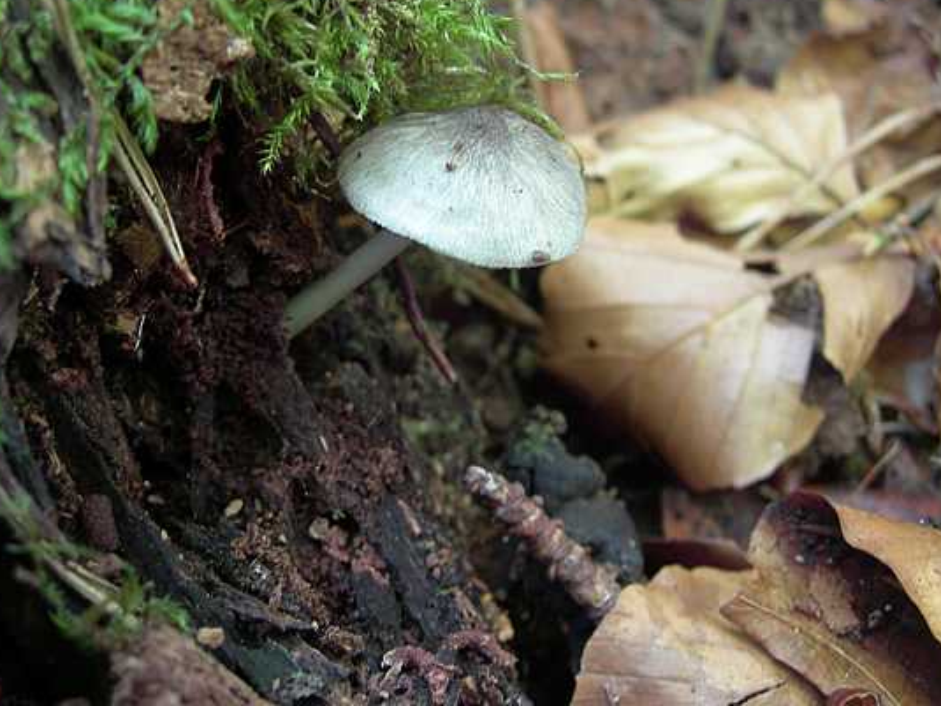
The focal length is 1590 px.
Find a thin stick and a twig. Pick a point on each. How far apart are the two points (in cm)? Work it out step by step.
Thin stick: pixel (848, 157), depth ~ 30.8 cm
Twig: pixel (150, 196), depth ~ 19.5 cm
Gap in the image plane ~ 11.5 cm
Depth gap = 30.8 - 19.5 = 11.3 cm
Distance = sqrt(gap in the image plane**2 + depth gap**2) = sqrt(11.5**2 + 11.3**2) = 16.1 cm
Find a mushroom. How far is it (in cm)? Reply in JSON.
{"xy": [452, 198], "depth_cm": 20.1}
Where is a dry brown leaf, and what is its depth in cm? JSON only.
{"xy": [679, 353], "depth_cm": 26.5}
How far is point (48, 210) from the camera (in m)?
0.174
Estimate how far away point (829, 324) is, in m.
0.268
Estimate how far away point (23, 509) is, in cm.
17.4
